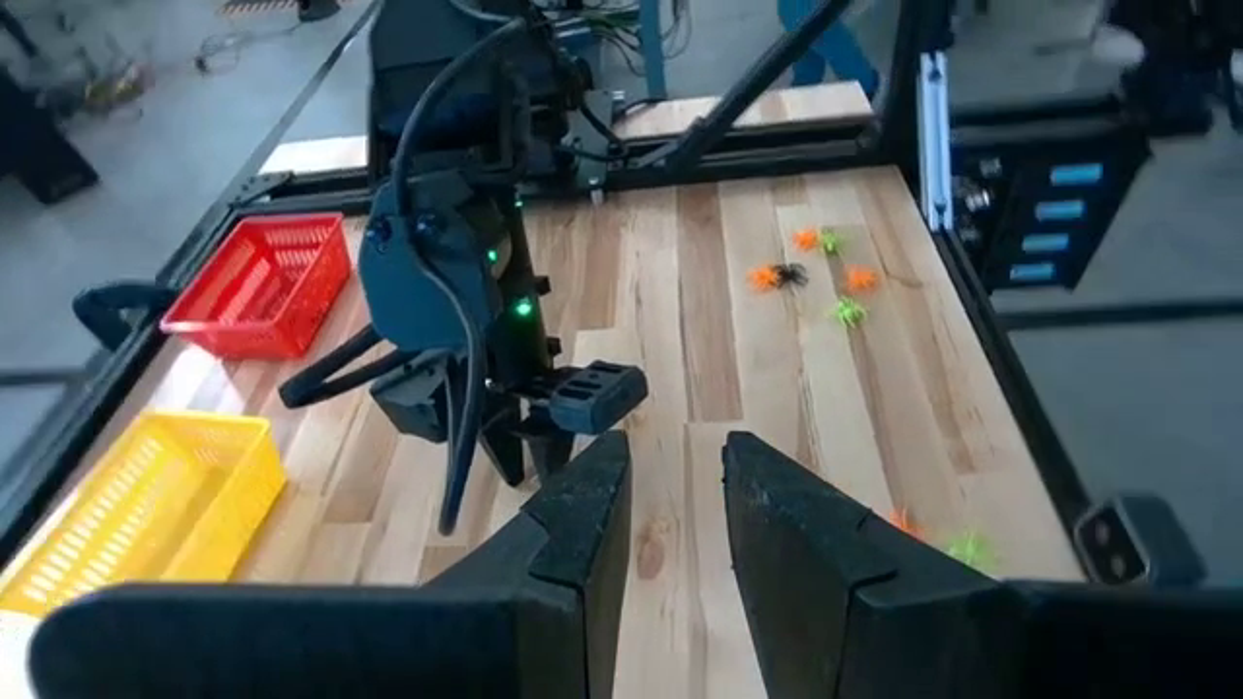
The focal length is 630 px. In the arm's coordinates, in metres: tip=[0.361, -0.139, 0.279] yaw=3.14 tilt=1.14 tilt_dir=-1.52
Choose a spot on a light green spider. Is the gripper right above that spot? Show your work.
Light green spider: pixel (847, 311)
Where the gripper would land: below the picture
Error right in the picture ≈ 0.138 m
Error up in the picture ≈ 0.327 m
Picture right, in the arm's axes = (cos(yaw), sin(yaw)) = (cos(3.14), sin(3.14)) = (-1.000, 0.002)
Picture up, in the arm's axes = (-sin(yaw), cos(yaw)) = (-0.002, -1.000)
Move = error right * picture right + error up * picture up = 0.138 * (-1.000, 0.002) + 0.327 * (-0.002, -1.000) = (-0.139, -0.327) m
Target = tip + move = (0.361, -0.139) + (-0.139, -0.327) = (0.222, -0.466) m
Length of the move = sqrt((-0.139)^2 + (-0.327)^2) = 0.355 m
Lined up (within 0.02 m)? 0.355 >= 0.02, so no
